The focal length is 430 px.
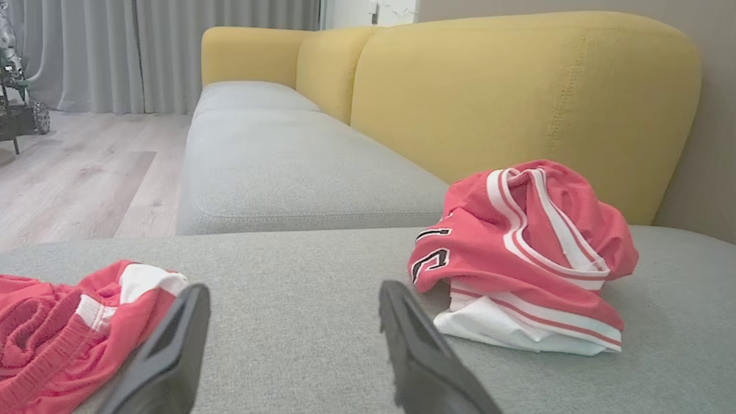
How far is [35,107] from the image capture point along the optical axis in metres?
2.458

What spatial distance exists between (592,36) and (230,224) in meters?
0.649

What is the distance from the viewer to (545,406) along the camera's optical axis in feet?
0.998

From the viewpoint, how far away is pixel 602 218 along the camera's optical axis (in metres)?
0.414

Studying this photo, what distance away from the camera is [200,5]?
3.416 m

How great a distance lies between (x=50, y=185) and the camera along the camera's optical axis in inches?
64.66

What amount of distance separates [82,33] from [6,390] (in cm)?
389.1

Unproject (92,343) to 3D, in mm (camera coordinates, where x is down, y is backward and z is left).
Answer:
(87, -245, 177)

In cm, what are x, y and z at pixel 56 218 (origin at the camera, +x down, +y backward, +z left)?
(3.0, -133.3, 107.0)

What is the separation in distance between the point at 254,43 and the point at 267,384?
282.8 cm

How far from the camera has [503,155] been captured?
2.851 ft

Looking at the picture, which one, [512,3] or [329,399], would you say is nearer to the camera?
[329,399]

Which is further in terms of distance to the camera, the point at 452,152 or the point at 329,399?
the point at 452,152

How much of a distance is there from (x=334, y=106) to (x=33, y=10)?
9.262 ft

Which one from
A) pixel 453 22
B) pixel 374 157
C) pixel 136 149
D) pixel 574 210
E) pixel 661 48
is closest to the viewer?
pixel 574 210

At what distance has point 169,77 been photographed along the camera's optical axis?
137.30 inches

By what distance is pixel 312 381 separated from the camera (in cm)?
28.7

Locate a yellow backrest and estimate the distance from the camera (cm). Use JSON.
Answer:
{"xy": [520, 82], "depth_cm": 84.5}
